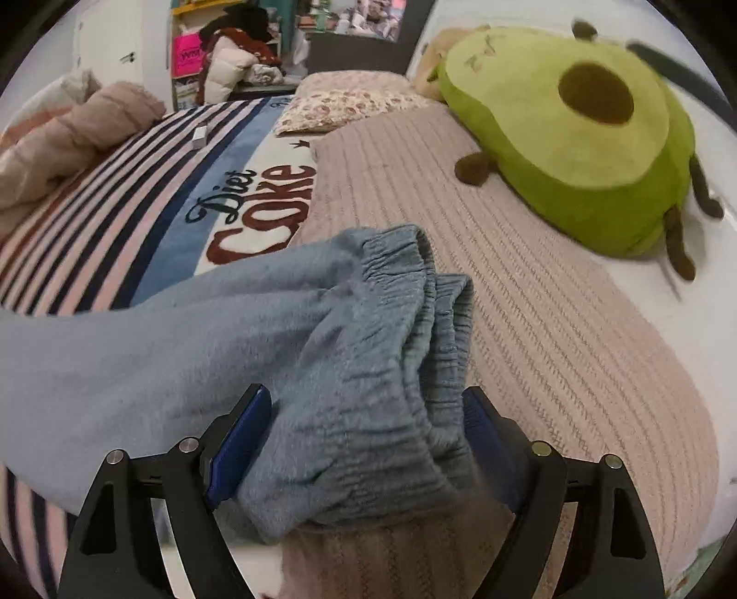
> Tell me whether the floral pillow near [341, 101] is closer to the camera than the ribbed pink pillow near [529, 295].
No.
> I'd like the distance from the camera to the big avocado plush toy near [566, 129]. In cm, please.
16.7
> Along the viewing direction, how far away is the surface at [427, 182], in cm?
23.0
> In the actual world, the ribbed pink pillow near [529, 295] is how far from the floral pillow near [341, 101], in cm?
53.7
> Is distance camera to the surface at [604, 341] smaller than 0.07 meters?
No.
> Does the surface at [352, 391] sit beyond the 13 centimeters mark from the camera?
No.
